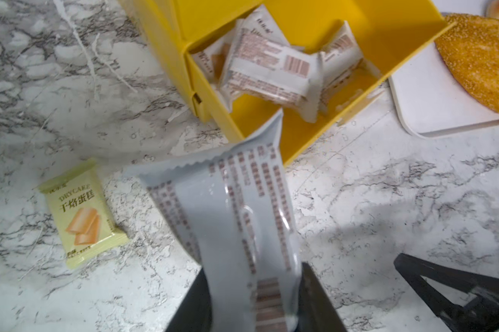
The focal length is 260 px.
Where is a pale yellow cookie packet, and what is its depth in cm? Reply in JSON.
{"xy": [88, 232], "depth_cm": 23.6}
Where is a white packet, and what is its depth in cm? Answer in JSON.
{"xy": [341, 54], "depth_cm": 21.9}
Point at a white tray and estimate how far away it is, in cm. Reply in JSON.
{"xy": [438, 111], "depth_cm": 34.0}
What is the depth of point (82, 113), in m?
0.268
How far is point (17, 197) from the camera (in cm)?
24.4
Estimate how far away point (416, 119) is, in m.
0.331
